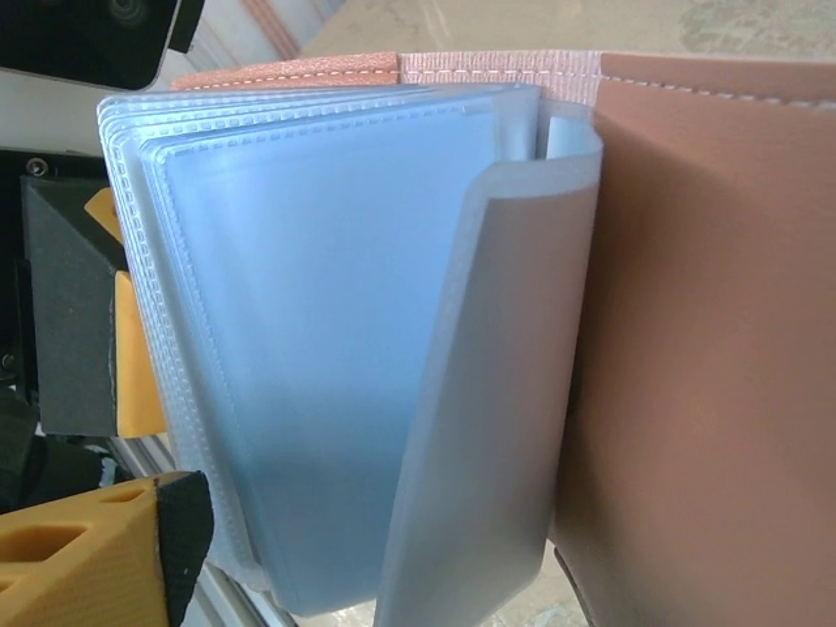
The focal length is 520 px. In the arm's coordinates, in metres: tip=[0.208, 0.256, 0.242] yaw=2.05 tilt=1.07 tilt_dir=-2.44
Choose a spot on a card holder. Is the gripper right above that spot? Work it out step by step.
Card holder: at (329, 248)
Going straight down, the gripper lands at: (582, 586)
Gap right in the image ≈ 0.000 m
Gap up in the image ≈ 0.030 m
Image right, in the arm's axes = (cos(yaw), sin(yaw)) = (cos(2.05), sin(2.05)) = (-0.461, 0.887)
Image up, in the arm's axes = (-sin(yaw), cos(yaw)) = (-0.887, -0.461)
Move = gap right × image right + gap up × image up = 0.000 × (-0.461, 0.887) + 0.030 × (-0.887, -0.461) = (-0.027, -0.014) m
Target = tip + move = (0.208, 0.256) + (-0.027, -0.014) = (0.181, 0.242) m
Distance to move = √((-0.027)² + (-0.014)²) = 0.030 m
Lined up (within 0.02 m)? 0.030 ≥ 0.02, so no
